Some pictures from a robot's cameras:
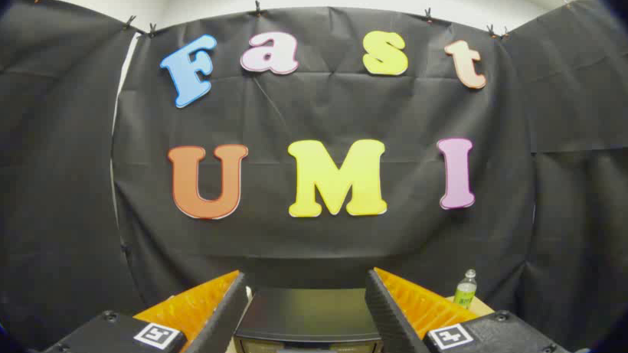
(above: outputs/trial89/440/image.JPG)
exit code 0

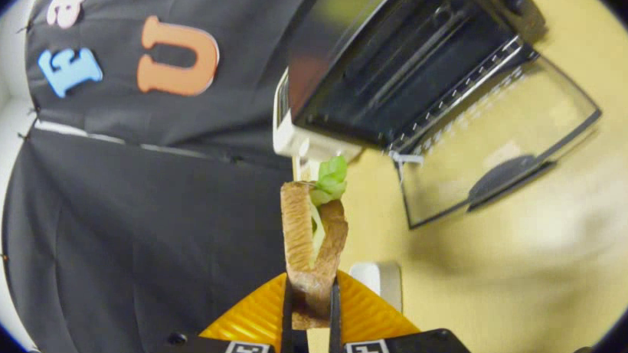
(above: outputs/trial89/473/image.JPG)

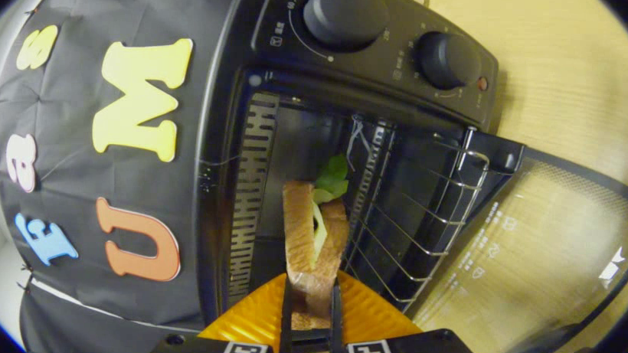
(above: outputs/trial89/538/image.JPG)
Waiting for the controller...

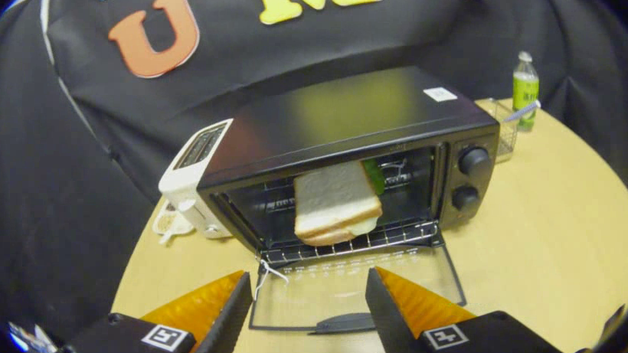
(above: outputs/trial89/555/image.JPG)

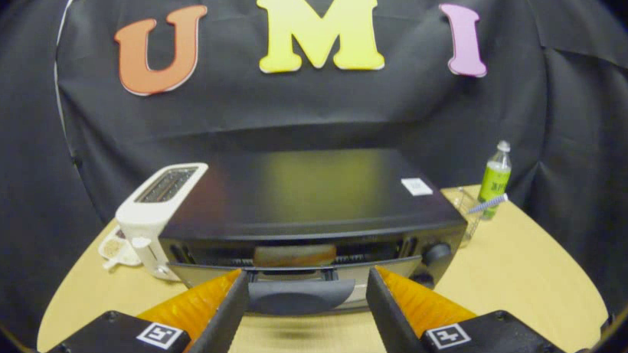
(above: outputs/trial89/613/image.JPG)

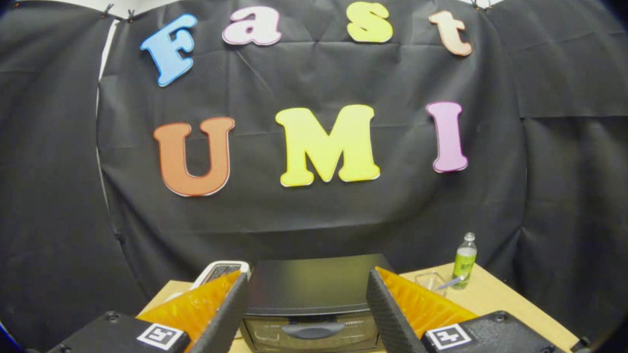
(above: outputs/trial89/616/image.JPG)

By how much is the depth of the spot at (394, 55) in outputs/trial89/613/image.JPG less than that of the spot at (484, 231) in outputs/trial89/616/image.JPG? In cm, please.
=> 28.3 centimetres.
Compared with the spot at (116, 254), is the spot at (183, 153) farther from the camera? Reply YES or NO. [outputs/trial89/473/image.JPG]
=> YES.
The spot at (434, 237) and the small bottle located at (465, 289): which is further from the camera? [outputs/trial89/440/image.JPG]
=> The spot at (434, 237).
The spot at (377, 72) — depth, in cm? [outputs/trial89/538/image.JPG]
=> 9.6 centimetres.
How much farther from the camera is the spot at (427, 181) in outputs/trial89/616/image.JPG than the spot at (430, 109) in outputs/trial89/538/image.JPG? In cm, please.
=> 72.3 centimetres.
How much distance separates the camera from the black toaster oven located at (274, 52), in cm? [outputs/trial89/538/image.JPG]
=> 8.1 centimetres.
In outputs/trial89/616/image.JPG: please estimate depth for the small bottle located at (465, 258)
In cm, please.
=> 56.4 centimetres.
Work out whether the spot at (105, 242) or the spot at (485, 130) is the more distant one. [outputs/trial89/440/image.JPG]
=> The spot at (485, 130).
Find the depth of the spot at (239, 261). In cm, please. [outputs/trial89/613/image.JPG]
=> 21.6 centimetres.
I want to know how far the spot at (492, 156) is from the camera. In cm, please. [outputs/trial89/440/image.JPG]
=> 86.1 centimetres.
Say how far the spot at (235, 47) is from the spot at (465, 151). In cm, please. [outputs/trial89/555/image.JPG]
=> 59.4 centimetres.
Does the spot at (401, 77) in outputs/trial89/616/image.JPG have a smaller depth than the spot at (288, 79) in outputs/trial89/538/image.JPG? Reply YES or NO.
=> NO.
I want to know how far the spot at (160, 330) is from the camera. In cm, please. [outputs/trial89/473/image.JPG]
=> 57.6 centimetres.
